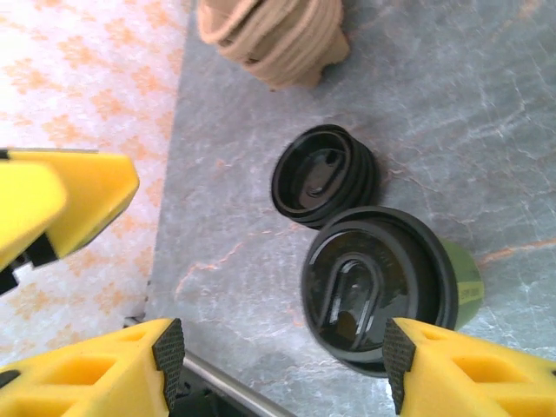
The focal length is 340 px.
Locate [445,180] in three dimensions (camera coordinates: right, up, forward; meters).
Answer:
(0.129, 0.020, 0.267)

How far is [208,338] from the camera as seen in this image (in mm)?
455

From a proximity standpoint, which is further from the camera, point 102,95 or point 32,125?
point 102,95

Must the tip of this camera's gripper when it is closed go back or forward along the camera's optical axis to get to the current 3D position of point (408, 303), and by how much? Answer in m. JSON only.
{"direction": "forward", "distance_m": 0.060}

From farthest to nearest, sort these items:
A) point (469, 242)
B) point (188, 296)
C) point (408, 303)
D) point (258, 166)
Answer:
point (188, 296)
point (258, 166)
point (469, 242)
point (408, 303)

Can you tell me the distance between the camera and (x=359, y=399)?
0.955 ft

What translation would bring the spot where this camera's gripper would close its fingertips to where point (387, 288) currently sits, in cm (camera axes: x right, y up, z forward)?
(5.0, -0.5, 6.9)

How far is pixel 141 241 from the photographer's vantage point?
67.1 centimetres

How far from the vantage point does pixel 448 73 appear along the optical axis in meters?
0.277

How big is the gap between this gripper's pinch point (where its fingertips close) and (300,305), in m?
0.268

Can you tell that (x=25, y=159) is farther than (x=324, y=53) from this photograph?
No

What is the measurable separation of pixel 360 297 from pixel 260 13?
233 millimetres

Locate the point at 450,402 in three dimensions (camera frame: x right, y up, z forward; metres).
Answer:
(0.030, -0.035, 0.059)

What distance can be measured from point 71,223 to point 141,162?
541 millimetres

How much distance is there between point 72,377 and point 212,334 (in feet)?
1.333

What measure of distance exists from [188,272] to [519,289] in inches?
16.45

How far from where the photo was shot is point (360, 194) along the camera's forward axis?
0.896 feet

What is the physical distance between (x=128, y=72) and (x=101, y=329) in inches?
19.16

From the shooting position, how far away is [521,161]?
9.15 inches

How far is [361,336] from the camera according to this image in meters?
0.166

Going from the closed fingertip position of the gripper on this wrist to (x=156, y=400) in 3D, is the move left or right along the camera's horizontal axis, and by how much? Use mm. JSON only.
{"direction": "left", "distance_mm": 29}

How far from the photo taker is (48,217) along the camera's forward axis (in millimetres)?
104

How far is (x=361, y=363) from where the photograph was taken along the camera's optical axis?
6.80 inches

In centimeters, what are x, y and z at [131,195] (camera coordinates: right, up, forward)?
(-7.3, 0.5, 16.6)

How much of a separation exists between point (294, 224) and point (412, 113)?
0.532ft

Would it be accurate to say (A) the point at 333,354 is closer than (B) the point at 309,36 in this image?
Yes

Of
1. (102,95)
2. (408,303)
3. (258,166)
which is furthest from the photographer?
(102,95)
